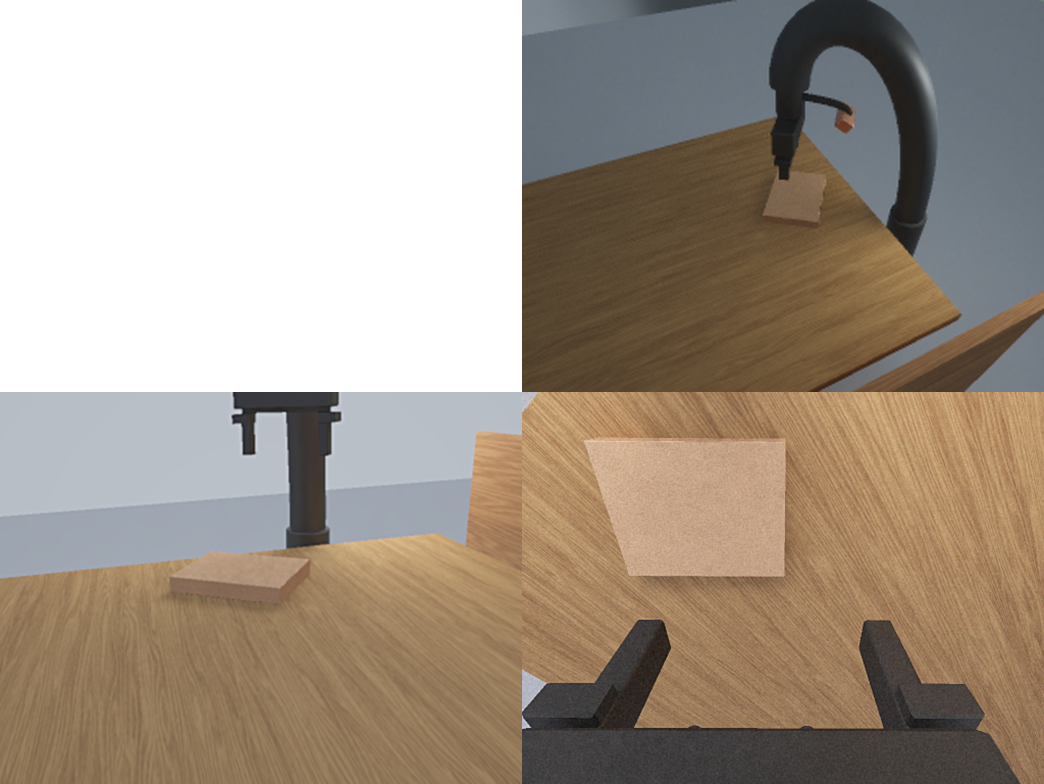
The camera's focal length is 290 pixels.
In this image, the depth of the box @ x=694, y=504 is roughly 0.287 meters.
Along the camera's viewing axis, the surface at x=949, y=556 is 0.348 meters out.
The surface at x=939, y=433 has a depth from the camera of 0.275 meters.
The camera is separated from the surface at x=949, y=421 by 0.270 meters.
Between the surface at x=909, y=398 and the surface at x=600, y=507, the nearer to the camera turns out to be the surface at x=909, y=398.
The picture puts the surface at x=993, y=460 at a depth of 0.289 meters.
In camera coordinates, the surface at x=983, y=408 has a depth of 0.264 meters.
